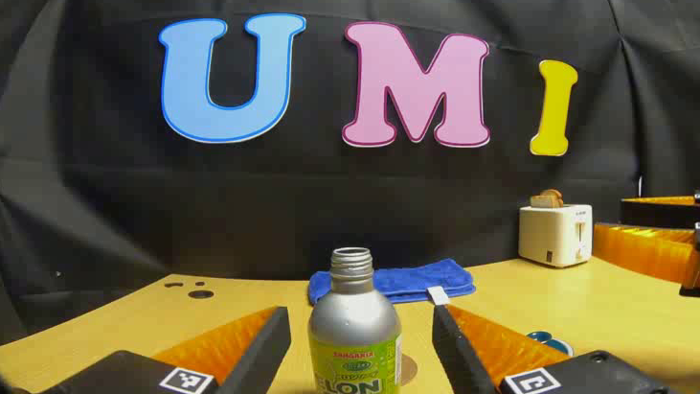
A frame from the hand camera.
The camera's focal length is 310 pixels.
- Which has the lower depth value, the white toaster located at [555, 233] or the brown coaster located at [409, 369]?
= brown coaster
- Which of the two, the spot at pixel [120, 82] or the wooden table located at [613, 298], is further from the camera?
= spot at pixel [120, 82]
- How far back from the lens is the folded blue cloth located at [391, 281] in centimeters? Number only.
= 47.1
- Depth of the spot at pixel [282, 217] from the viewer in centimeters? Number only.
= 48.6
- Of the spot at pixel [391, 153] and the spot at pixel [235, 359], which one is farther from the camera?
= spot at pixel [391, 153]
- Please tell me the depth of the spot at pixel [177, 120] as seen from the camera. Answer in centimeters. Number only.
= 44.1
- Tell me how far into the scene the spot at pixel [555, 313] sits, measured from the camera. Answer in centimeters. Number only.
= 30.5
